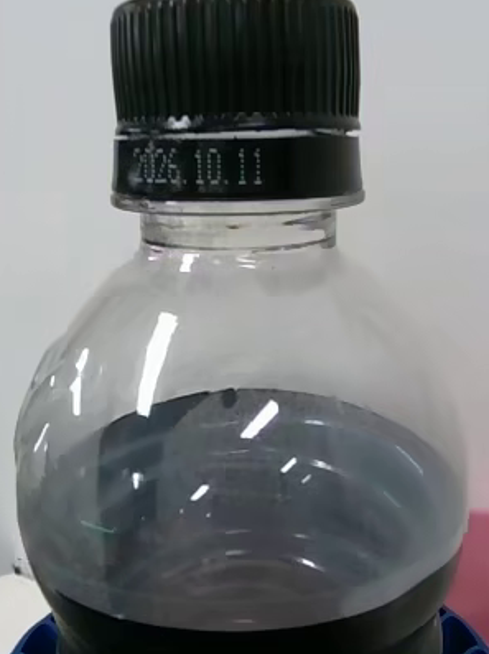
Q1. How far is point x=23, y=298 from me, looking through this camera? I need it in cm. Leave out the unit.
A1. 69.7

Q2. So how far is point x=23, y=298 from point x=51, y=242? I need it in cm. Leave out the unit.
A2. 9.7

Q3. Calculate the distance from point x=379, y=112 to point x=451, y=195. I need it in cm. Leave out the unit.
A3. 6.2

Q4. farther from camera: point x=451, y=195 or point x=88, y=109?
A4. point x=88, y=109

